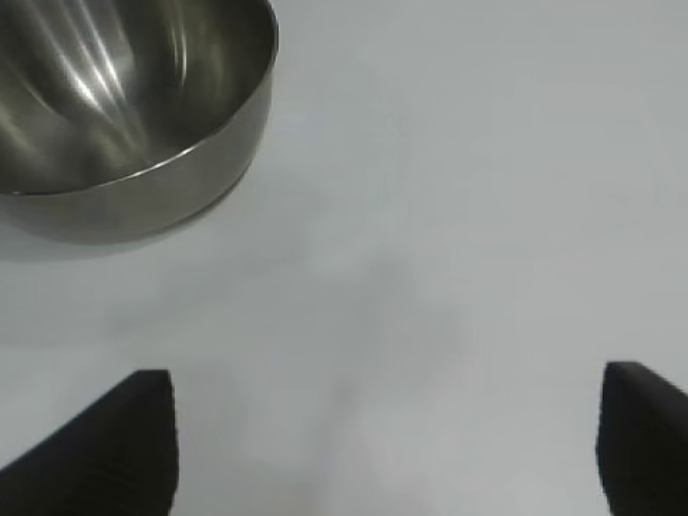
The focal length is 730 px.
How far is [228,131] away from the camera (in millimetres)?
383

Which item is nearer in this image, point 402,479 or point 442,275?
point 402,479

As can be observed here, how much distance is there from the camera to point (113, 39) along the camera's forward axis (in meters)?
0.503

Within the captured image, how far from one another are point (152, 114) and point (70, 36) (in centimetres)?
7.1

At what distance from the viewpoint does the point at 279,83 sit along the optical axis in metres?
0.538

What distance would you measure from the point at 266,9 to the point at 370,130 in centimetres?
10.5

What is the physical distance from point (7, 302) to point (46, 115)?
0.133m

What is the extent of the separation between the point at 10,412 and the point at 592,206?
343 millimetres

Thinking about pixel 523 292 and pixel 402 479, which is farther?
pixel 523 292

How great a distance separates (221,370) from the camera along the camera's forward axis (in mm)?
385

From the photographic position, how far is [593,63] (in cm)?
53.8

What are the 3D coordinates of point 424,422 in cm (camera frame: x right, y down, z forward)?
(4.0, 8.1, 36.0)

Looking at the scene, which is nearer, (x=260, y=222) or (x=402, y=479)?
(x=402, y=479)

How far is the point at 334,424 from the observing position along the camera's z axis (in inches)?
14.26

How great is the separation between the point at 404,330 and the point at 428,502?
9.3cm

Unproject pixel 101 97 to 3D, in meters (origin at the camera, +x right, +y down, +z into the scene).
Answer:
(-0.165, -0.110, 0.505)

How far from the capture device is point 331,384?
1.235 ft

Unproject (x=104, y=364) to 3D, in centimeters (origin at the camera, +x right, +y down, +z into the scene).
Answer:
(-12.5, 5.6, 39.1)

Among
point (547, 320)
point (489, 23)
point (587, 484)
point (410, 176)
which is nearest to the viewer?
point (587, 484)

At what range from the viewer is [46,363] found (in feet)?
1.291

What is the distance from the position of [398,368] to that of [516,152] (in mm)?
183

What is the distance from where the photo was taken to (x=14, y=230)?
0.454m

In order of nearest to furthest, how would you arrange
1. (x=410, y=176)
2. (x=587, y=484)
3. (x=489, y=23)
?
(x=587, y=484) < (x=410, y=176) < (x=489, y=23)
